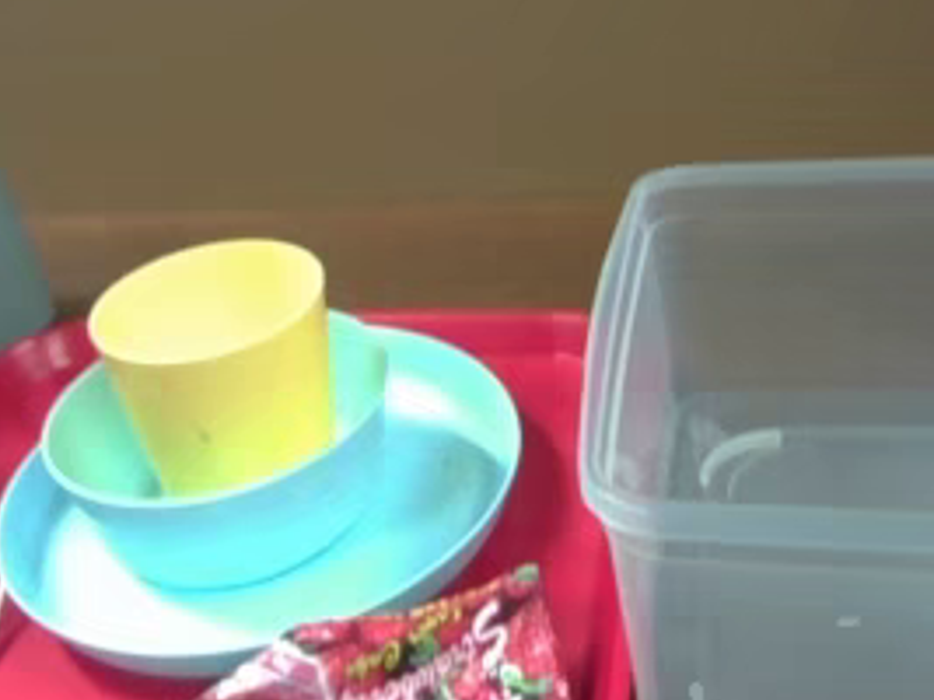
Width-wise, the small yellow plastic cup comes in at 6.3 cm.
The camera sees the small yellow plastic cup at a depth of 35.5 cm.
